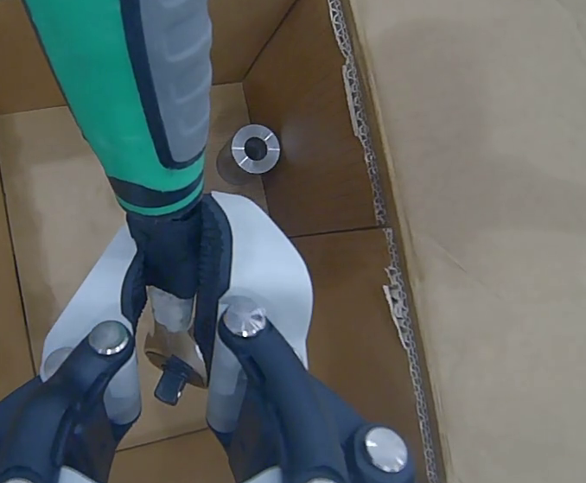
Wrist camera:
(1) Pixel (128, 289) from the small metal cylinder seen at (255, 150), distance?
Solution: approximately 25.2 cm
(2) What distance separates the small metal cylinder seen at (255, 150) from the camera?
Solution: approximately 33.5 cm
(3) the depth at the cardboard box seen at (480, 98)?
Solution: approximately 22.3 cm
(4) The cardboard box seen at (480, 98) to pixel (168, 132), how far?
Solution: approximately 19.8 cm
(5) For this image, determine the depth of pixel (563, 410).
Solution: approximately 23.9 cm
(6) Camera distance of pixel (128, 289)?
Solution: approximately 9.6 cm
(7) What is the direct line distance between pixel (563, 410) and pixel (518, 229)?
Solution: approximately 9.2 cm
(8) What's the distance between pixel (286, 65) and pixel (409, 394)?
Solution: approximately 21.8 cm
